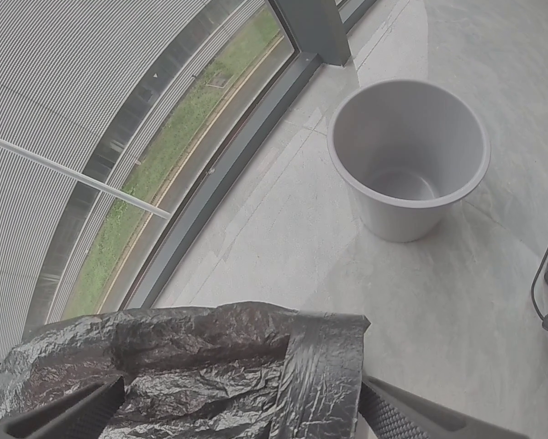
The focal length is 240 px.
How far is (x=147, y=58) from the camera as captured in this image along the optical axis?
45.6 centimetres

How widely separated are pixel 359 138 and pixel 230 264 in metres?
0.435

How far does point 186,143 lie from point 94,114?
0.260 metres

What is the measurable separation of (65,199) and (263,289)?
0.542 metres

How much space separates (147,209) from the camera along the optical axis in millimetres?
627

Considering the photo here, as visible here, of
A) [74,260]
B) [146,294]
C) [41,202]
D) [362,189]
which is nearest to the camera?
[362,189]

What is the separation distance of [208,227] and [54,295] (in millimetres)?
520

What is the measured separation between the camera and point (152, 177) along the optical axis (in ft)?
1.980

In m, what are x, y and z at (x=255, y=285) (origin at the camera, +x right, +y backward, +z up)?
(-0.043, -0.579, -0.165)

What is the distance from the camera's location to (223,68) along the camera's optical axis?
0.611m

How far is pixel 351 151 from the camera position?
0.411 metres

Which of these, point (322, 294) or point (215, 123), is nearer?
point (322, 294)

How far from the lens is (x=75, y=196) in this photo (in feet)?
1.499

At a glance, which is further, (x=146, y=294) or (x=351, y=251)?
(x=146, y=294)

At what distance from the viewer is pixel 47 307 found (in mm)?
472

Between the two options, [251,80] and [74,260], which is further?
[251,80]

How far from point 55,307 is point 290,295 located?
698 millimetres

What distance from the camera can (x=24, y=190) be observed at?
0.353m

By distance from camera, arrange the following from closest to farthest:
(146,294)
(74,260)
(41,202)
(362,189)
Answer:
(362,189)
(41,202)
(74,260)
(146,294)

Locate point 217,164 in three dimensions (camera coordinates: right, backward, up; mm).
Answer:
(-168, -715, 170)

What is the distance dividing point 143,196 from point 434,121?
68.8cm

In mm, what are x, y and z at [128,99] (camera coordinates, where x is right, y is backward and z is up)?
(-323, -466, 294)

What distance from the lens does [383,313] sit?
444 mm
